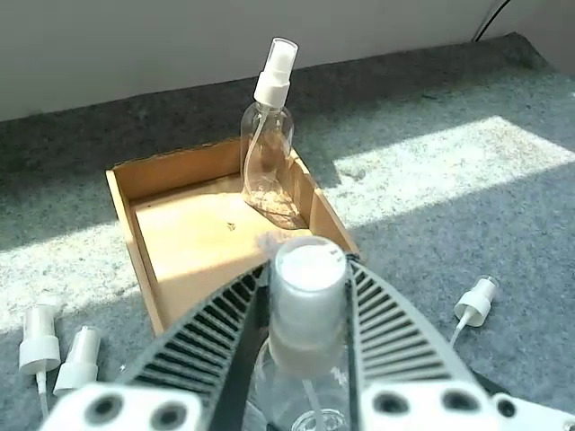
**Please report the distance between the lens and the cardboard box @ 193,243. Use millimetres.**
334mm

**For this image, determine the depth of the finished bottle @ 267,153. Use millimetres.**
321mm

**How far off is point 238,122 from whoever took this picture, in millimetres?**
433mm

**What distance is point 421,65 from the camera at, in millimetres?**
547mm

